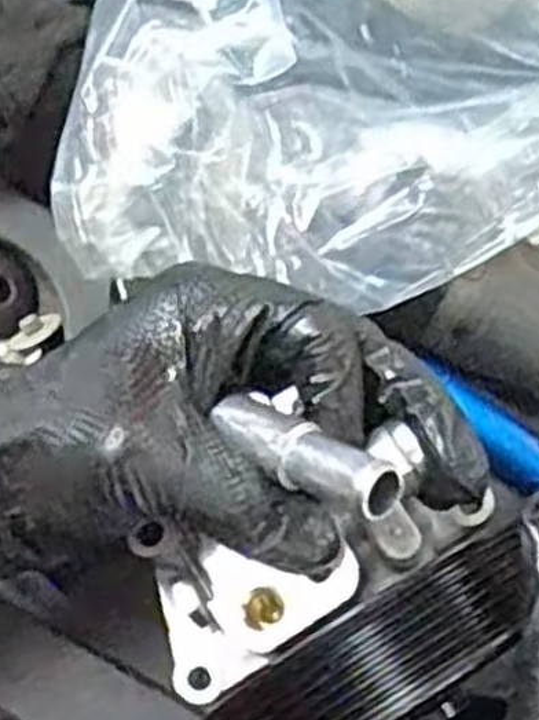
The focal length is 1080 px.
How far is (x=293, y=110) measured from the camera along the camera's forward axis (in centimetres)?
40.5

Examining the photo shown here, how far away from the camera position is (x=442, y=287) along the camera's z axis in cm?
40.7

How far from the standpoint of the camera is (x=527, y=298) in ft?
1.341

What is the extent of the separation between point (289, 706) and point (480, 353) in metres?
0.165

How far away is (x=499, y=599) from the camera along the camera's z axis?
30.9cm

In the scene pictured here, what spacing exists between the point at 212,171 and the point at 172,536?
0.424 feet

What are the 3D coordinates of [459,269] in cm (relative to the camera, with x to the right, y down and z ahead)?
(6.9, -3.3, 40.3)

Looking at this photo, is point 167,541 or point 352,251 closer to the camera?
point 167,541

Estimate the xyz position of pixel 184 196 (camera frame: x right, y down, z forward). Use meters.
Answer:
(-0.031, -0.059, 0.399)

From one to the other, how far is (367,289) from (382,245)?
17 millimetres

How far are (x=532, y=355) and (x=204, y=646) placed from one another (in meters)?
0.165

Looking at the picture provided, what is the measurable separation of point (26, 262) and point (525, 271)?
0.203m

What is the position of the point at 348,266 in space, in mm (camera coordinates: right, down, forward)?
(29, -34, 406)

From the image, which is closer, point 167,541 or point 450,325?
point 167,541

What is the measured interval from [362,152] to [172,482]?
16.1 cm

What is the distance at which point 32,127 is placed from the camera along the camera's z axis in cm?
43.4

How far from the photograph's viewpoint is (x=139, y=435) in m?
0.295

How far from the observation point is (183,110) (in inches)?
17.10

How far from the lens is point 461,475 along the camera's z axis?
0.311m

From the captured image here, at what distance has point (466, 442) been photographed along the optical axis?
0.313 meters
